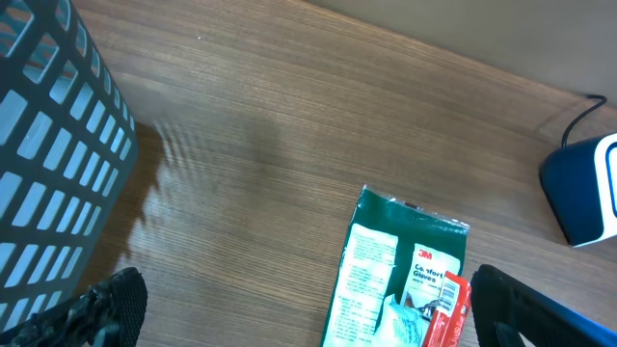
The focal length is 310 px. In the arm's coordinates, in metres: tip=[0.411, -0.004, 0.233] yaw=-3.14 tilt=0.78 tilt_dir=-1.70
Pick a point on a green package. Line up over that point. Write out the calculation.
Green package: pixel (395, 280)
Going straight down, the gripper lands at: (276, 279)
Offset right in the image ≈ 0.125 m
Offset up in the image ≈ 0.001 m
Image right, in the arm's axes = (cos(yaw), sin(yaw)) = (cos(-3.14), sin(-3.14)) = (-1.000, -0.002)
Image up, in the arm's axes = (-sin(yaw), cos(yaw)) = (0.002, -1.000)
Move = offset right × image right + offset up × image up = 0.125 × (-1.000, -0.002) + 0.001 × (0.002, -1.000) = (-0.125, -0.001) m
Target = tip + move = (0.411, -0.004) + (-0.125, -0.001) = (0.286, -0.005) m
Length of the move = √((-0.125)² + (-0.001)²) = 0.125 m
Lined up before the move (within 0.02 m)? 0.125 ≥ 0.02, so no
